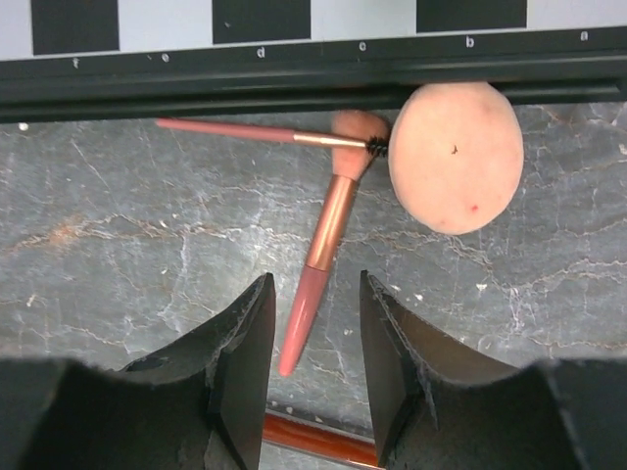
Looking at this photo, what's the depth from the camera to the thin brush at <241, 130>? I'd estimate 7.2 in.
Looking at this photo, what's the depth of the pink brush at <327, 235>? I'd estimate 7.0 in.
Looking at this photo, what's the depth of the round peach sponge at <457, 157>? I'd estimate 6.0 in.
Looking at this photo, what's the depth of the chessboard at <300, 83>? I'd estimate 5.9 in.
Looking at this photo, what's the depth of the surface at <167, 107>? I'd estimate 7.3 in.
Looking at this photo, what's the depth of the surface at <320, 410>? I'd estimate 7.4 in.
